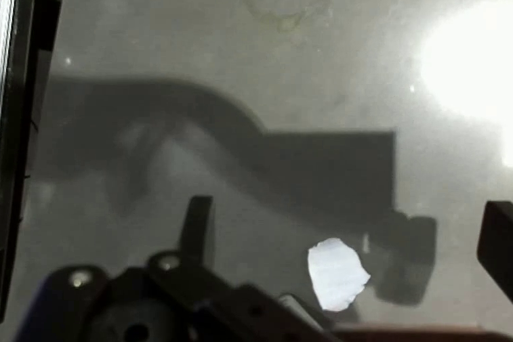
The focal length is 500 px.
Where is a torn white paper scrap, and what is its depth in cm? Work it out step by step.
Position in the image: (337, 275)
Edge pixels: (317, 243), (352, 302)
Apparent size = sqrt((352 - 317)**2 + (302 - 243)**2) = 69 px
True size ~ 4.2 cm
Depth = focal length * true size / apparent size = 500 * 4.2 / 69 = 30.4 cm
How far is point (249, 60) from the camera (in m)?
0.302
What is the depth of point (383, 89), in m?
0.288
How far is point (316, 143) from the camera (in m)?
0.299
